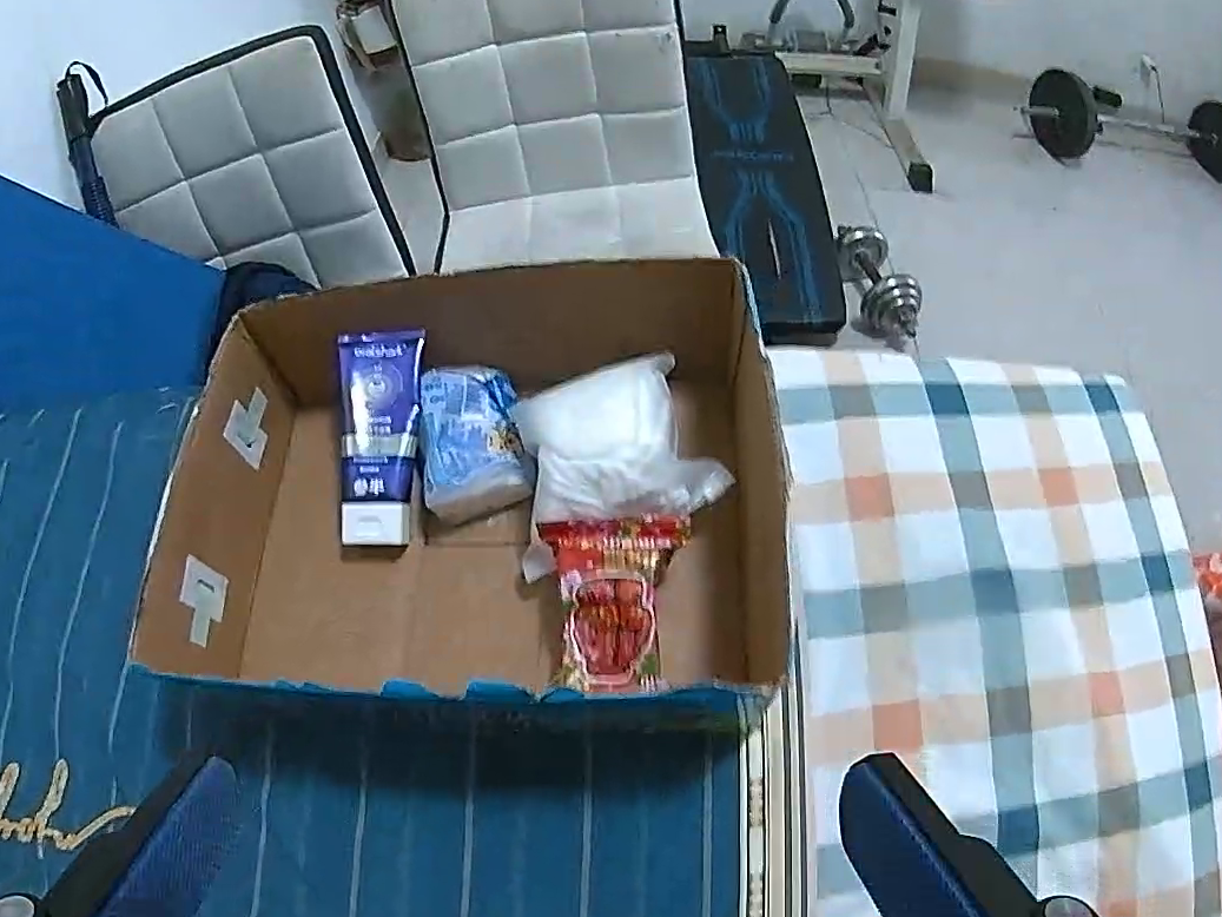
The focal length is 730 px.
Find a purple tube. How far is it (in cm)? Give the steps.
Location: (378, 440)
Edges: (380, 332), (380, 549)
Size in pixels = 549 - 332 = 217 px
Physical size ≈ 15.9 cm
Distance = focal length · physical size / size in pixels = 730 · 15.9 / 217 = 53.5 cm
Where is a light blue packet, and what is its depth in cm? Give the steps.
Location: (469, 446)
Edges: (419, 449), (521, 442)
Size in pixels = √((521 - 419)² + (449 - 442)²) = 102 px
Physical size ≈ 7.2 cm
Distance = focal length · physical size / size in pixels = 730 · 7.2 / 102 = 51.5 cm
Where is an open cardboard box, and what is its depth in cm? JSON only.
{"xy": [190, 563], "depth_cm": 45.8}
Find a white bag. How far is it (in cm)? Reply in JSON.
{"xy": [614, 440], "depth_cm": 47.2}
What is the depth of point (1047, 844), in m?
0.351
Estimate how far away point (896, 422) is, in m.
0.480
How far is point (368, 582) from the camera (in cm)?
51.1
